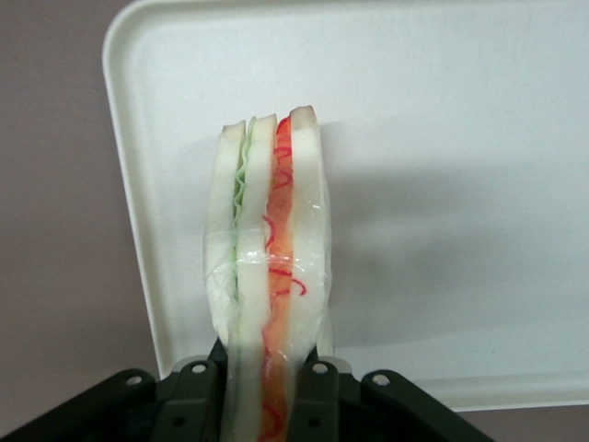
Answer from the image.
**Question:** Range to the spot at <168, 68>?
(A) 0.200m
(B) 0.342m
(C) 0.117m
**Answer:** (A) 0.200m

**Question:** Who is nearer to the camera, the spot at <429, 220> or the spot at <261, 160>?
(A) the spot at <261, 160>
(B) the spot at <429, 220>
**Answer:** (A) the spot at <261, 160>

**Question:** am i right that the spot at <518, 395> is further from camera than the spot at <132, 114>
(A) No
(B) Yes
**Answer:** (B) Yes

